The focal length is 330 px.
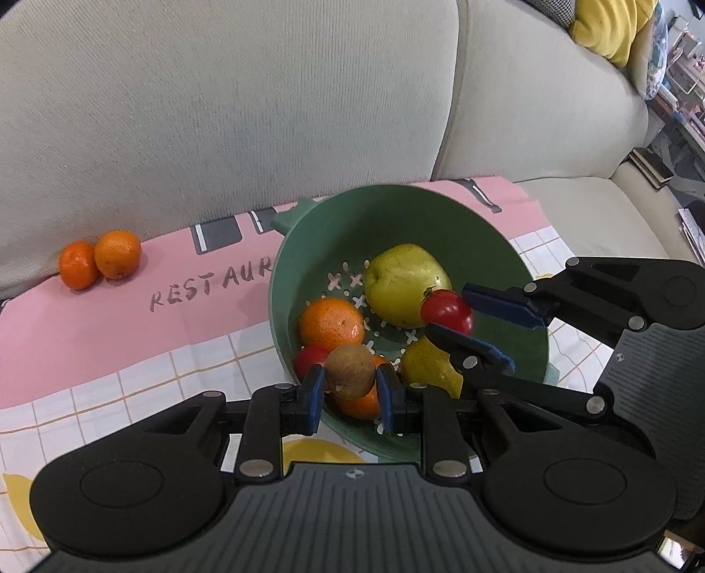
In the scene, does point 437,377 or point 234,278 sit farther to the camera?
point 234,278

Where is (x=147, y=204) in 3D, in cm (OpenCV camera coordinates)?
(-18.1, -7.7, 23.7)

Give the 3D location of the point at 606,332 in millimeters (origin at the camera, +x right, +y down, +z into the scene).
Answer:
(104, 16, 107)

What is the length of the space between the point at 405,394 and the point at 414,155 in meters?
0.32

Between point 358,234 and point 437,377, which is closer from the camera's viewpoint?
point 437,377

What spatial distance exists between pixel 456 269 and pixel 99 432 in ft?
1.02

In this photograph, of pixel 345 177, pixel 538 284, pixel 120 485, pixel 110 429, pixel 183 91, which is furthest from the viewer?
pixel 345 177

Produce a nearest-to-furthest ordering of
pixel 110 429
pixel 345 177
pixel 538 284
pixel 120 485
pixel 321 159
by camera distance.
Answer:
1. pixel 120 485
2. pixel 538 284
3. pixel 110 429
4. pixel 321 159
5. pixel 345 177

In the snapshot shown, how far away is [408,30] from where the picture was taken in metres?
0.24

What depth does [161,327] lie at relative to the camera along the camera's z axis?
0.715ft

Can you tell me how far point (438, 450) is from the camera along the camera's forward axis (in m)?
0.07

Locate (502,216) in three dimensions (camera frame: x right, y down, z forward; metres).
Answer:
(0.179, -0.094, 0.366)

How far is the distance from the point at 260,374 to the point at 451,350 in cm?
13.4

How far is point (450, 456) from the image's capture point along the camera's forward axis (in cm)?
6.3

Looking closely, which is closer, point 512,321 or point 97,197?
point 512,321

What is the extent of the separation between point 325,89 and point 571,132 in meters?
0.49

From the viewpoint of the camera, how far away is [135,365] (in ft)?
0.65

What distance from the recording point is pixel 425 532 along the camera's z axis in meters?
0.04

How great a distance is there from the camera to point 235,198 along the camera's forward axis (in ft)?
0.93

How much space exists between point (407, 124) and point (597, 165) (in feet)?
1.99

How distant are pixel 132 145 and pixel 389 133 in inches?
9.83

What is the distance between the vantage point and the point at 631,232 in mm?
504

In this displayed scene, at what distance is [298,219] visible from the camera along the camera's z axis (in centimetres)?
19.8
